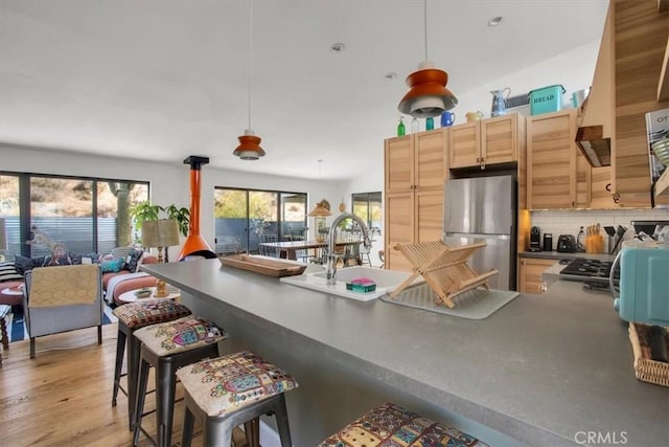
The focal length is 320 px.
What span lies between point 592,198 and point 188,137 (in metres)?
5.13

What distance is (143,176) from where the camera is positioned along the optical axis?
19.8ft

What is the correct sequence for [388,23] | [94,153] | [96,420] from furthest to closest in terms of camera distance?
[94,153] → [388,23] → [96,420]

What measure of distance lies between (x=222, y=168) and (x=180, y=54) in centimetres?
430

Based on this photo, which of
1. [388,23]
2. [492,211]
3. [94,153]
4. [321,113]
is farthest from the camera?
[94,153]

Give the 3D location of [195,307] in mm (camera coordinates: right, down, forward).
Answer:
(-1026, 620, 2404)

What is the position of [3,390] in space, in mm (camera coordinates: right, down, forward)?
(-2340, 1183, 2295)

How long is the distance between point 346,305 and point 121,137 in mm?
4954

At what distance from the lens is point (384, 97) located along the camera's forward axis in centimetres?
415

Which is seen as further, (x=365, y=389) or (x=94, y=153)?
(x=94, y=153)

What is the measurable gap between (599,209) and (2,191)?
766 centimetres

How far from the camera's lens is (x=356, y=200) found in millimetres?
8828

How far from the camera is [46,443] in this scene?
5.82 feet

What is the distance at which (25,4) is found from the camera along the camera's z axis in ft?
7.01

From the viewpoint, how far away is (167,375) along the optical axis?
1.37m

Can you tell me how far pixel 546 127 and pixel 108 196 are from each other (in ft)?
21.8

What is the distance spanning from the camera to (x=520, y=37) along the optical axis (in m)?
2.94

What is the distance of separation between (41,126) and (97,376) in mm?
3435

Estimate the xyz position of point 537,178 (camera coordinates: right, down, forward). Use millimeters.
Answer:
(1987, -439, 3170)

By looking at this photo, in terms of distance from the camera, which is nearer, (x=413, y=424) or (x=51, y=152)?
(x=413, y=424)

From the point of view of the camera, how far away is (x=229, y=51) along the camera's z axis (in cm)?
283

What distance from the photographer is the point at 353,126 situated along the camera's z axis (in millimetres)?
5211
